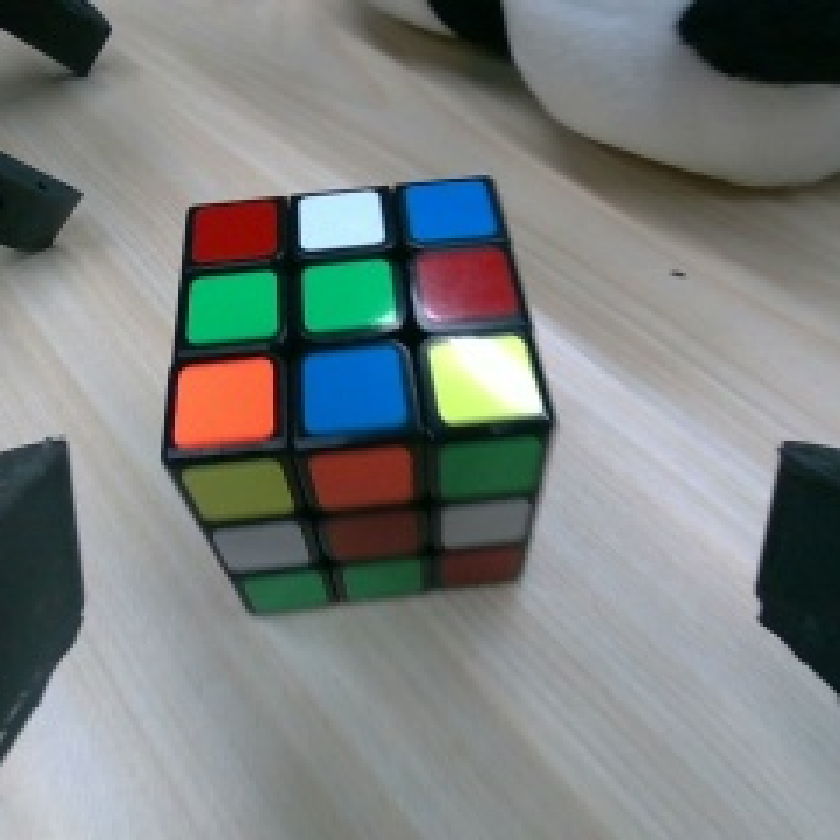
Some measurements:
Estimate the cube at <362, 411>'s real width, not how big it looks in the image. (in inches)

Approximately 2.1 inches

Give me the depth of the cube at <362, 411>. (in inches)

Approximately 4.2 inches

